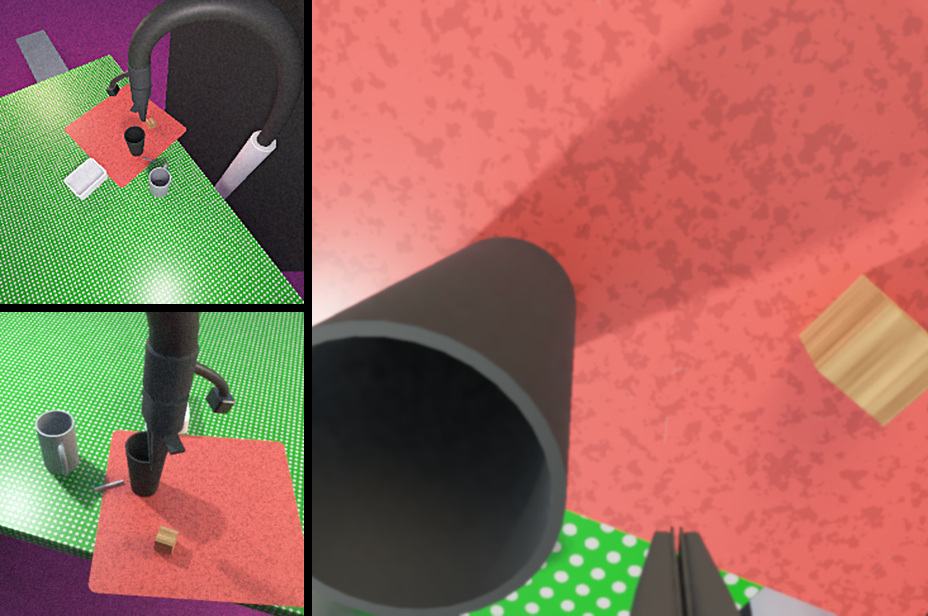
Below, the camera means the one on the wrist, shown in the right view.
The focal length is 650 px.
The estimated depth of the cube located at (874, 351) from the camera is 196 mm.
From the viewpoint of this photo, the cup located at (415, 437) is 186 mm away.
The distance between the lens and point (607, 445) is 246 mm.
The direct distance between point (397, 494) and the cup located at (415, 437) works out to 22 mm.
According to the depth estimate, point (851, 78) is 197 mm from the camera.
